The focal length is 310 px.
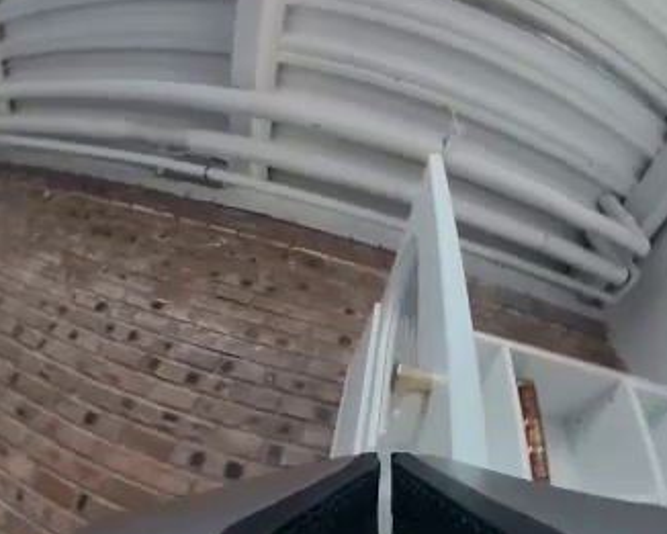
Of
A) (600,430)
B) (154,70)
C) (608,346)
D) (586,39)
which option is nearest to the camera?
(600,430)

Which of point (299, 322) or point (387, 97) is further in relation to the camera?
point (387, 97)

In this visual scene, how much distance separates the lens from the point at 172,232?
110.2 centimetres

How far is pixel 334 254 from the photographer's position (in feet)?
3.805

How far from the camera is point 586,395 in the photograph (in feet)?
1.990

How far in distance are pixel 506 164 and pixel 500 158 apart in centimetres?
4.4

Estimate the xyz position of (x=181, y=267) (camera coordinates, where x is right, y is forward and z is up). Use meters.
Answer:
(-0.494, 0.981, 0.006)

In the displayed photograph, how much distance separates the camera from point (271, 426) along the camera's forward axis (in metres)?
0.652

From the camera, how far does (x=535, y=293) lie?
1.232 meters

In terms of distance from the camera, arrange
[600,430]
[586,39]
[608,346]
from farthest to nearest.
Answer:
[608,346] > [586,39] > [600,430]

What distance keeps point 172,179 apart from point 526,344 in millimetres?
1590

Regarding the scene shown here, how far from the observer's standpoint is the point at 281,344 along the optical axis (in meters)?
0.824

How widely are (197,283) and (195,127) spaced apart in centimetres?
64.1

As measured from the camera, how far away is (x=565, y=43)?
891 mm

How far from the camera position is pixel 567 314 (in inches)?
46.84

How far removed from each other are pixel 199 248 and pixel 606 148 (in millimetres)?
1768

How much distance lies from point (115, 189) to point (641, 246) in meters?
2.232

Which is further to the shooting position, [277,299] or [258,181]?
[258,181]

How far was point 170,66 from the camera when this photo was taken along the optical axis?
1.290m

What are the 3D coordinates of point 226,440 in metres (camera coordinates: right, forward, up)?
(-0.246, 0.612, -0.373)

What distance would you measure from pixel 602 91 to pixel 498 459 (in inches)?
58.31

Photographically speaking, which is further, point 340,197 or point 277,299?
point 340,197

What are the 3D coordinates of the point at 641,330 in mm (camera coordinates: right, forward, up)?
(1418, 992, -266)
